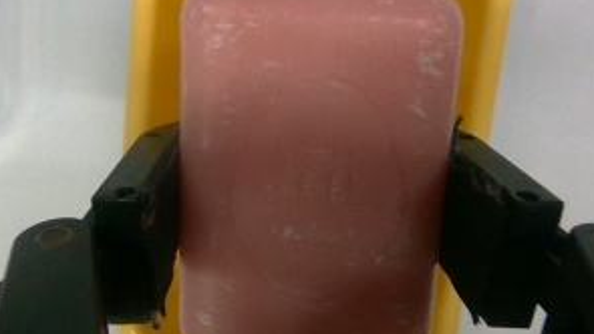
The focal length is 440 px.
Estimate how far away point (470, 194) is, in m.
0.070
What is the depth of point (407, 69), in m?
0.070
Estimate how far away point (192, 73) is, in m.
0.072
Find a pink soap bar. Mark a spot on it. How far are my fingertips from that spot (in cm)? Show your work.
Where the fingertips would meet: at (293, 161), depth ≈ 11.2 cm
Pink soap bar: at (321, 59), depth ≈ 6.9 cm
Forward = object depth - fingertip depth = 6.9 - 11.2 = -4.3 cm
Right of the fingertips ≈ 0.1 cm
Down from the fingertips ≈ -1.9 cm
Distance = √(forward² + right² + down²) = √((-4.3)² + 0.1² + (-1.9)²) = 4.7 cm
